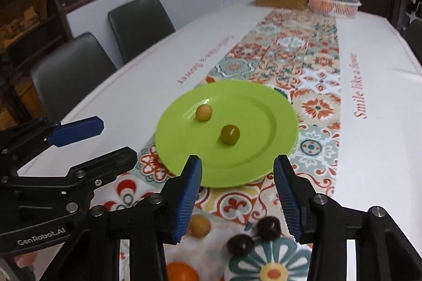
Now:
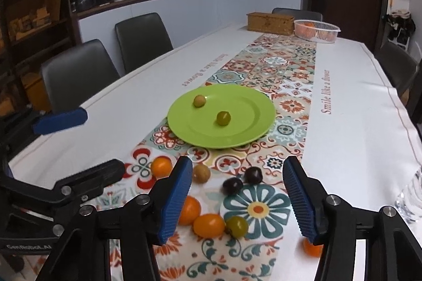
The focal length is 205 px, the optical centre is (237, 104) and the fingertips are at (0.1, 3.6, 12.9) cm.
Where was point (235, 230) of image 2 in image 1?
out of view
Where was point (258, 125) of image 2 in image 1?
[275, 143]
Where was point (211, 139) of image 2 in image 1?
[213, 170]
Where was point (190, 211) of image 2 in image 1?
out of view
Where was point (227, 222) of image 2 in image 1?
out of view
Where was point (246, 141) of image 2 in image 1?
[260, 176]
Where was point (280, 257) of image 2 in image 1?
out of view
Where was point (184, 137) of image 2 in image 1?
[175, 168]
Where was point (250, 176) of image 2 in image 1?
[264, 229]
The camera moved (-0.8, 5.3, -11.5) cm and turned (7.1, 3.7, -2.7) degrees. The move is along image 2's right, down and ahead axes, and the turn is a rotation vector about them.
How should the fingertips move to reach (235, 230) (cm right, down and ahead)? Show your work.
Same point in image 1: out of view, so can't triangulate
Estimated depth: about 20.8 cm
Right of the camera: about -0.3 cm
Down from the camera: about 14.7 cm
From the fingertips = (right, down, depth) - fingertips = (-0.3, 14.7, 20.8) - (0.1, 3.6, 12.9) = (-0.4, 11.1, 7.9) cm
Between the fingers? no
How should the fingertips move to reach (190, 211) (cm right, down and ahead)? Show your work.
Same point in image 1: out of view, so can't triangulate
Estimated depth: about 22.0 cm
Right of the camera: about -5.8 cm
Down from the camera: about 12.9 cm
From the fingertips = (right, down, depth) - fingertips = (-5.8, 12.9, 22.0) - (0.1, 3.6, 12.9) = (-5.9, 9.3, 9.1) cm
Between the fingers? no
